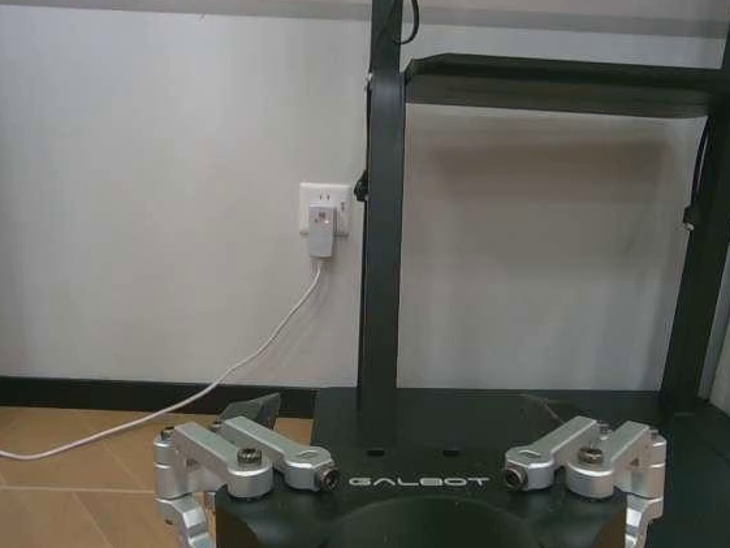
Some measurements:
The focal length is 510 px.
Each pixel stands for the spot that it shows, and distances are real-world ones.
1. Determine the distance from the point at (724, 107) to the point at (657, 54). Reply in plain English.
The segment joining the point at (724, 107) and the point at (657, 54) has a length of 204 mm.
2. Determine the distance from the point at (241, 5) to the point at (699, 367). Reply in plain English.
The segment joining the point at (241, 5) and the point at (699, 367) has a length of 920 mm.
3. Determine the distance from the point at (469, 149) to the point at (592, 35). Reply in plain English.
The segment joining the point at (469, 149) and the point at (592, 35) has a length of 258 mm.
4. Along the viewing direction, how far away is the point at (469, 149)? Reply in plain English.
The photo places the point at (469, 149) at a depth of 838 mm.
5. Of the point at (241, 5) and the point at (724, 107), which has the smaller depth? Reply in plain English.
Of the point at (241, 5) and the point at (724, 107), the shallower in depth is the point at (724, 107).
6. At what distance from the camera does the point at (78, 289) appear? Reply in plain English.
The distance from the camera to the point at (78, 289) comes out to 902 mm.
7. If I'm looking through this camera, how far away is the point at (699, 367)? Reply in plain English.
From the viewpoint of this photo, the point at (699, 367) is 795 mm away.
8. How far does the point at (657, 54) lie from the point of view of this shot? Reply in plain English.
The distance between the lens and the point at (657, 54) is 806 mm.
